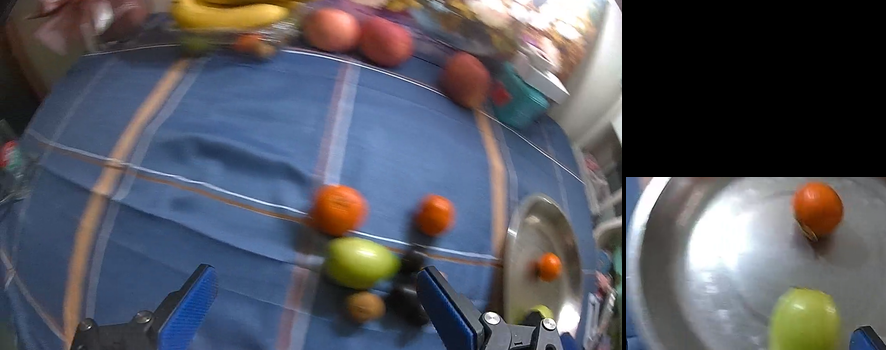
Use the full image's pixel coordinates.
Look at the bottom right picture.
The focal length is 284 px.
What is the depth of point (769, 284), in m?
0.190
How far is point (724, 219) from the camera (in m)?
0.216
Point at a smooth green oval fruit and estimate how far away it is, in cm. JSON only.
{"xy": [804, 334], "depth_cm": 14.0}
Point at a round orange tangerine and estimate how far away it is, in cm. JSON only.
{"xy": [818, 209], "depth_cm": 18.0}
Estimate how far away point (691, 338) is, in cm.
16.9
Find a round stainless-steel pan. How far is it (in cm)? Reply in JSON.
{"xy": [664, 329], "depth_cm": 15.8}
